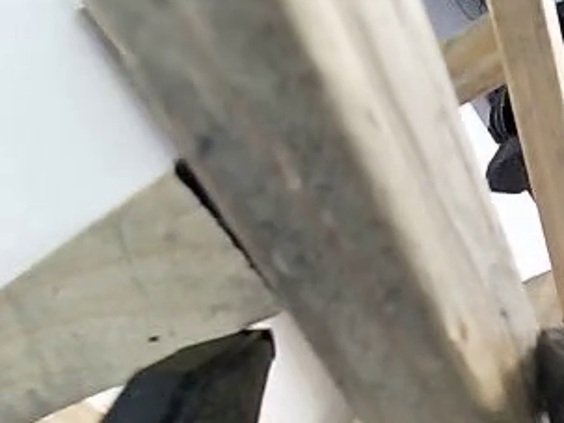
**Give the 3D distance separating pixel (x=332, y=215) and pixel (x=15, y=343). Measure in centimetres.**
Going straight from pixel (x=332, y=215) to pixel (x=15, y=343) covers 7.1 cm.

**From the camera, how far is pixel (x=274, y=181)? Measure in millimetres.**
From where the picture was taken, pixel (x=274, y=181) is about 66 mm away.

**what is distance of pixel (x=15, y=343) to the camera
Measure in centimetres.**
Pixel (x=15, y=343) appears at a camera distance of 10.8 cm.

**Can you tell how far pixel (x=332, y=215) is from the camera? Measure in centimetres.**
From the lens, pixel (x=332, y=215) is about 6.6 cm away.

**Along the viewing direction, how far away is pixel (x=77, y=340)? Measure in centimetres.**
Measured from the camera, pixel (x=77, y=340) is 10.5 cm away.

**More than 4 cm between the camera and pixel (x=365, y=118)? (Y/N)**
Y

